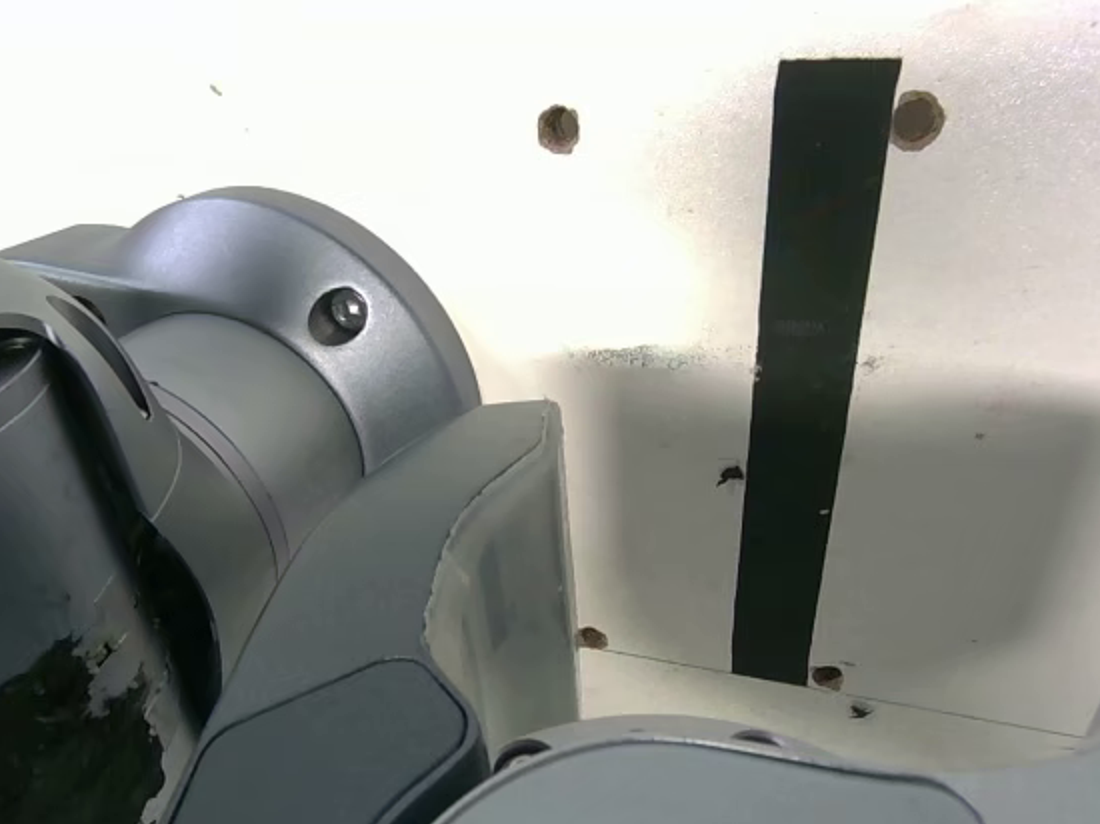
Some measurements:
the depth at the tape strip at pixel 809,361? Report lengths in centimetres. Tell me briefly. Looking through the camera, the tape strip at pixel 809,361 is about 16.2 centimetres away.
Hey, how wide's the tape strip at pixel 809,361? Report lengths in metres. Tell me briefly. For the tape strip at pixel 809,361, the width is 0.020 metres.
